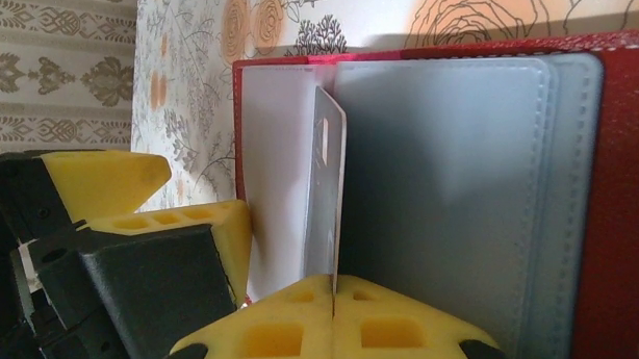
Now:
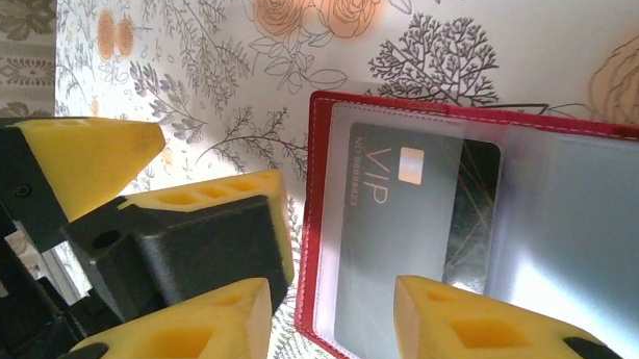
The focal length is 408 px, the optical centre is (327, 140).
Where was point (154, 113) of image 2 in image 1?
[174, 151]
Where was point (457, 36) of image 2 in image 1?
[324, 33]
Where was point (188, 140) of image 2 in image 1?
[190, 171]
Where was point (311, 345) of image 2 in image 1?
out of view
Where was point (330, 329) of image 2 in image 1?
hidden
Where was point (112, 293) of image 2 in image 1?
moved
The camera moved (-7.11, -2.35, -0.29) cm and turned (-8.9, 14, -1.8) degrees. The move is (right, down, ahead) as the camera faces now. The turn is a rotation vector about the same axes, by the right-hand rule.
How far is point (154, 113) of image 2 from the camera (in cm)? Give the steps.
Same point in image 1: (174, 151)
Lens distortion: small
Without the rotation = (174, 151) rotated by (8.9, -14, 1.8) degrees = (44, 77)
Parallax in x = 44 - 154 = -110 px
Pixels from centre = 44 - 327 = -283 px
Depth = (focal length * move right - pixels from centre * move ahead) / parallax = (408 * (-7.11) - (-283) * (-0.29)) / (-110) = (-2900.88 - 82.07) / (-110) = -2982.95 / (-110) = 27.1 cm
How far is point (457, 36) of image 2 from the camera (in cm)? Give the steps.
Same point in image 1: (324, 33)
Lens distortion: small
Without the rotation = (324, 33) rotated by (8.9, -14, 1.8) degrees = (224, -45)
Parallax in x = 224 - 457 = -233 px
Pixels from centre = 224 - 327 = -103 px
Depth = (focal length * move right - pixels from centre * move ahead) / parallax = (408 * (-7.11) - (-103) * (-0.29)) / (-233) = (-2900.88 - 29.87) / (-233) = -2930.75 / (-233) = 12.6 cm
